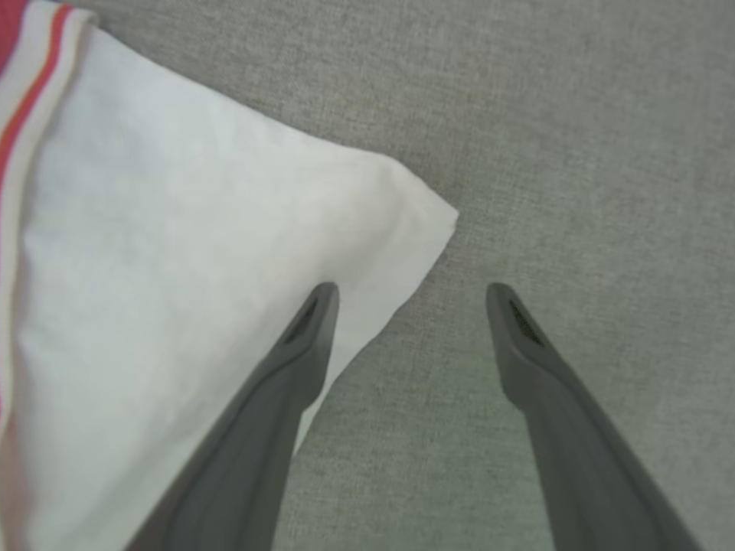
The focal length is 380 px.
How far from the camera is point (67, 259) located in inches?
4.46

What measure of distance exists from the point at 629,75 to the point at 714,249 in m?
0.07

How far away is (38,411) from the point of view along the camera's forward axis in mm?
117

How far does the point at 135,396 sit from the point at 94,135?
3.00 inches

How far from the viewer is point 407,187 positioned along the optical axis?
0.12m

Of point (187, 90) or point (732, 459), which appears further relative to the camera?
point (732, 459)

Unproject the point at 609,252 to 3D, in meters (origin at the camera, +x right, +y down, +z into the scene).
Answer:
(0.086, -0.008, 0.124)

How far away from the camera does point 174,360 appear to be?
0.12 metres

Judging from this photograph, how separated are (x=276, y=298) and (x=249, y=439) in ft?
0.18

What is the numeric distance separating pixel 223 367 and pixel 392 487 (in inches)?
2.74

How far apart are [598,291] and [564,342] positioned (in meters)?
0.02

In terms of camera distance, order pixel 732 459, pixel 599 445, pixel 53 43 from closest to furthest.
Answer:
1. pixel 599 445
2. pixel 53 43
3. pixel 732 459

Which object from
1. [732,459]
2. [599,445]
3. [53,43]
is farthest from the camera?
[732,459]

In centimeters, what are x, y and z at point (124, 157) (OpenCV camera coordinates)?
(-6.8, -3.3, 11.1)

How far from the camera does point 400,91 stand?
0.378 feet

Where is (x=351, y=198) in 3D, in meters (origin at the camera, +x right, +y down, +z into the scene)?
(-0.005, -0.023, 0.114)

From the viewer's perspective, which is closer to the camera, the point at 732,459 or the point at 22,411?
the point at 22,411

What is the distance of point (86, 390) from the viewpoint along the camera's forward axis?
117 millimetres

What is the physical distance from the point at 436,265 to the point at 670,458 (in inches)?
4.95

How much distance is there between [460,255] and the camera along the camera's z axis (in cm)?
12.0

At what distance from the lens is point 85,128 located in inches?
4.32

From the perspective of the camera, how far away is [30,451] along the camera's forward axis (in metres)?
0.12
